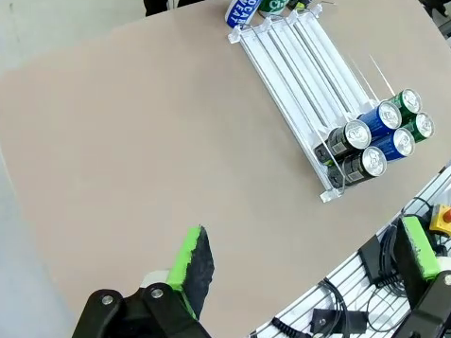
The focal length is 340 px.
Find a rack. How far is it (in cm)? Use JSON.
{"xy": [312, 84], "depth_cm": 70.7}
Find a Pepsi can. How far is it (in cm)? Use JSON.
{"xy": [396, 146], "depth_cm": 56.9}
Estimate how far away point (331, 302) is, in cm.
72.8
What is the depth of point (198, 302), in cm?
11.2
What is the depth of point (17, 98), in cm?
46.5
